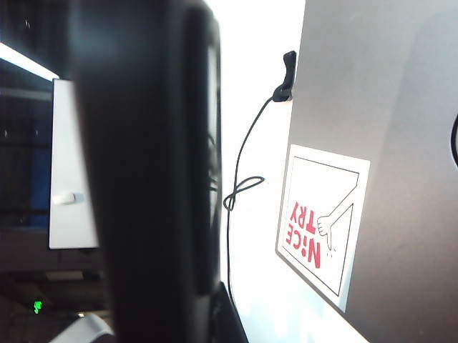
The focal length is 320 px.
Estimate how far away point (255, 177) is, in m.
0.385
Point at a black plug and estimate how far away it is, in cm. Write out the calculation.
Position in the image: (282, 94)
Edges: (281, 101), (293, 51)
Apparent span = √((293 - 281)² + (101 - 51)²) = 51 px
True span ≈ 4.7 cm
Depth = focal length × true span / apparent span = 320 × 4.7 / 51 = 29.5 cm
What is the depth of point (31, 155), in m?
4.528
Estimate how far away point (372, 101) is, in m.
0.179
